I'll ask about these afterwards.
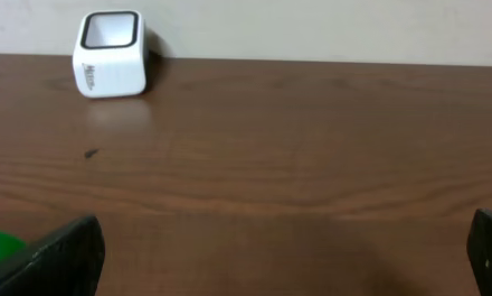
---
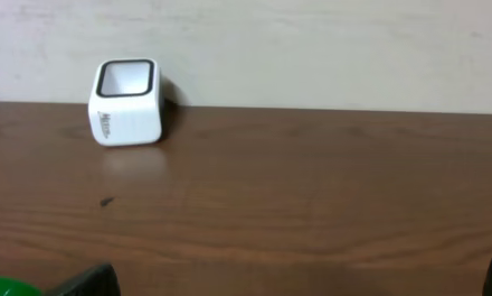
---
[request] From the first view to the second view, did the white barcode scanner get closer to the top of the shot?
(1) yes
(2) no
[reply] (2)
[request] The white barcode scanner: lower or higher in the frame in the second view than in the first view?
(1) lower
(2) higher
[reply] (1)
